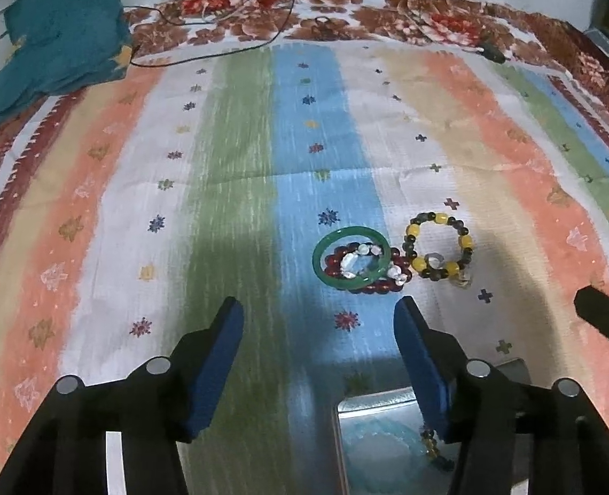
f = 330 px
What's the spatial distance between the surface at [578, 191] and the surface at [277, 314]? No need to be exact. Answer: Approx. 477 mm.
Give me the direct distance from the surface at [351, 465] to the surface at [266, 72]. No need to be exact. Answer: Approx. 569 mm.
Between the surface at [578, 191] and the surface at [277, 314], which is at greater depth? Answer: The surface at [578, 191].
